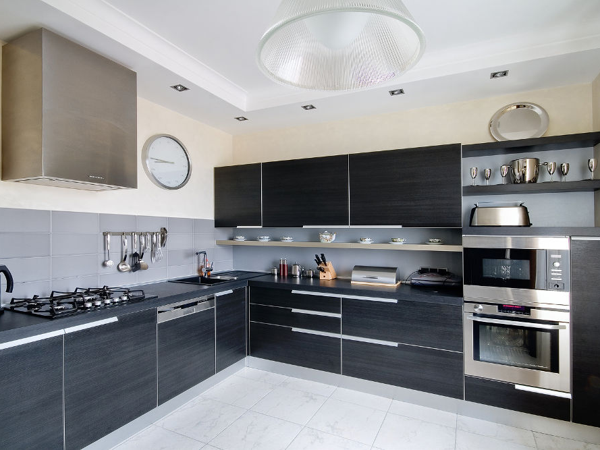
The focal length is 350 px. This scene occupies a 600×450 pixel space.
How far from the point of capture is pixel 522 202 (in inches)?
111

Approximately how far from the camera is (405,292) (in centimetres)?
273

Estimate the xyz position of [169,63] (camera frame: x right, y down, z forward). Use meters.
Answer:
(-0.92, -1.14, 2.44)

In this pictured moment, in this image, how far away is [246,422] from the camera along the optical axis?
242 cm

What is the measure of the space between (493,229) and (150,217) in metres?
2.71

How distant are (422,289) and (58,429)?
8.37 ft

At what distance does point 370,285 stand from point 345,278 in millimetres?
429

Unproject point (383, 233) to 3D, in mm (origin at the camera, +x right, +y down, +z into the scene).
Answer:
(784, 83, 3330)

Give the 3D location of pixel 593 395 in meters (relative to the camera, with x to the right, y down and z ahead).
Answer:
(1.83, 1.06, 2.22)

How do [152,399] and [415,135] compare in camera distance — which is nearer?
[152,399]

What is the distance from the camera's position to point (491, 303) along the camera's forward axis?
248 cm

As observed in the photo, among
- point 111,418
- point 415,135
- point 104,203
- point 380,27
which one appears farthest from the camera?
point 415,135

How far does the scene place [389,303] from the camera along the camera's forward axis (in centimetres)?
274

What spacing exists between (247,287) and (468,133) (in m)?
2.40

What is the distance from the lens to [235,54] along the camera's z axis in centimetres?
258

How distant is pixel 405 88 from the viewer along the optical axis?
9.04ft

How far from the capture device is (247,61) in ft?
8.75

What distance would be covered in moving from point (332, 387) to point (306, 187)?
1770mm

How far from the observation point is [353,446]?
2181 millimetres

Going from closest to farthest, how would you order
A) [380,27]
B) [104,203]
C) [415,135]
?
1. [380,27]
2. [104,203]
3. [415,135]

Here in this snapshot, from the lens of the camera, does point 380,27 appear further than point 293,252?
No

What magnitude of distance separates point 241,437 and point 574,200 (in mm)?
2931

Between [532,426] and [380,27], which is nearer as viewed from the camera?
[380,27]
